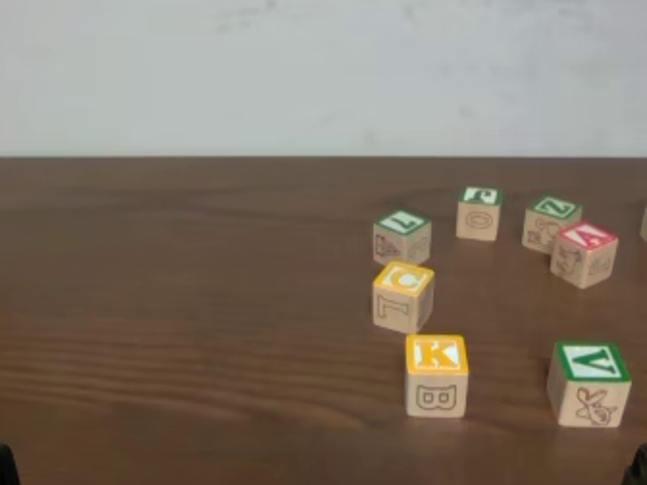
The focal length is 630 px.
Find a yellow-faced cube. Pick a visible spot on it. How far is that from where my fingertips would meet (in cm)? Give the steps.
Where the fingertips would meet: pixel (310, 479), depth ≈ 9.5 cm
Yellow-faced cube: pixel (438, 366), depth ≈ 31.0 cm
Ahead = object depth - fingertip depth = 31.0 - 9.5 = 21.5 cm
Right of the fingertips ≈ 6.1 cm
Down from the fingertips ≈ 2.0 cm
Straight-line distance = √(ahead² + right² + down²) = √(21.5² + 6.1² + 2.0²) = 22.4 cm
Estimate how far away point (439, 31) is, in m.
0.555
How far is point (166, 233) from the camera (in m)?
0.508
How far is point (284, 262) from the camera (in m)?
0.460
